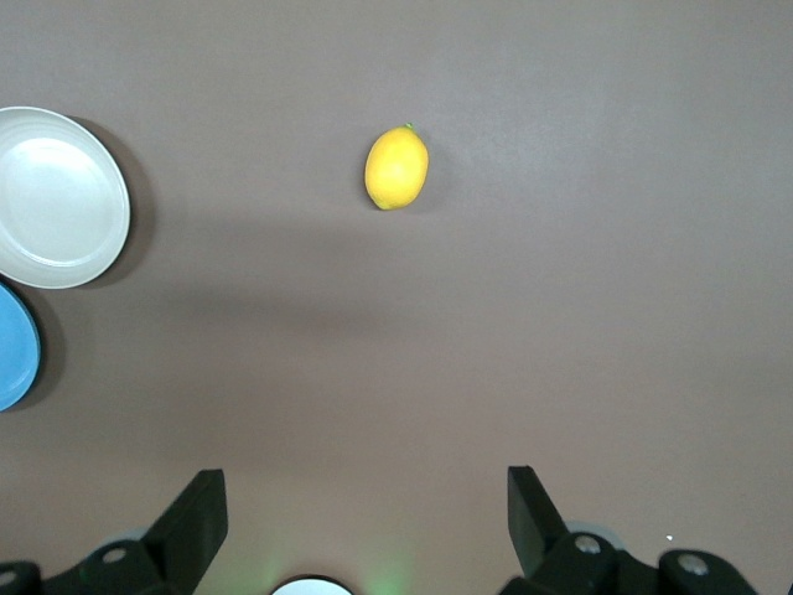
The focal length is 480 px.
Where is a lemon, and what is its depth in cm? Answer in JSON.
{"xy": [398, 161], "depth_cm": 49.4}
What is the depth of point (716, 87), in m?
0.524
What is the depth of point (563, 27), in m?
0.511
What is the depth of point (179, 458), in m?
0.647
